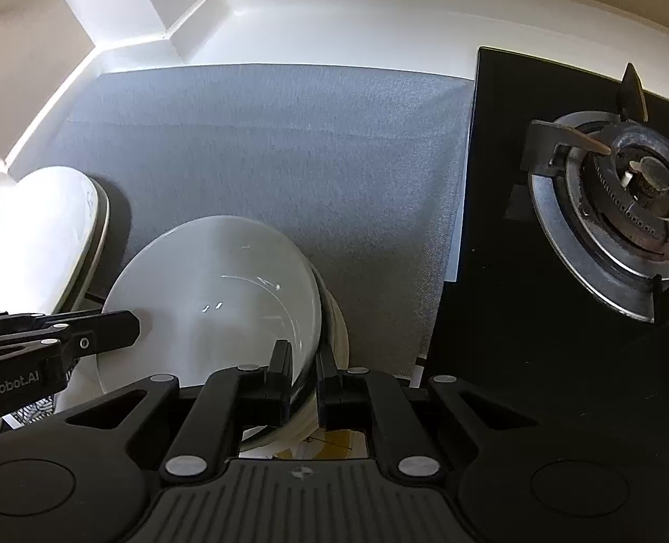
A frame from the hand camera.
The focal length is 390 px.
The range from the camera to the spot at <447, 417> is 7.7 cm.
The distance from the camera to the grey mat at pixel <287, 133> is 35.2 cm.
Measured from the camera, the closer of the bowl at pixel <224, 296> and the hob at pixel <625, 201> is the bowl.
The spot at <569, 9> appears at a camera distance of 33.5 cm.
